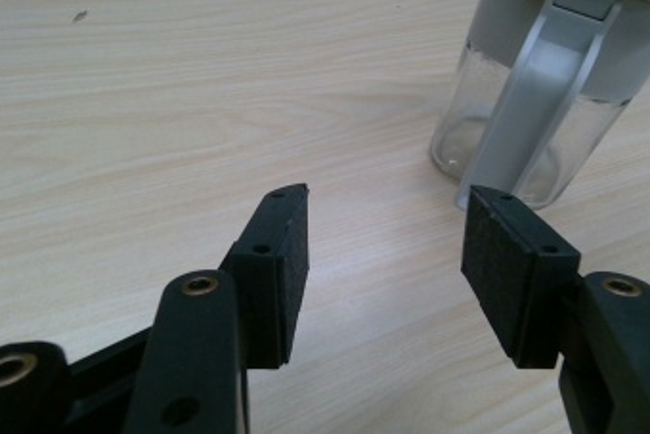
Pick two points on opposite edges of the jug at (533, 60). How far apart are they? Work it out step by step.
Actual size ≈ 7.3 cm
Edge pixels: (474, 15), (614, 121)
Size in pixels = √((614 − 474)² + (121 − 15)²) = 176 px
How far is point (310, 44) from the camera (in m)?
0.288
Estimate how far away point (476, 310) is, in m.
0.173
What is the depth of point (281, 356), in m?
0.085
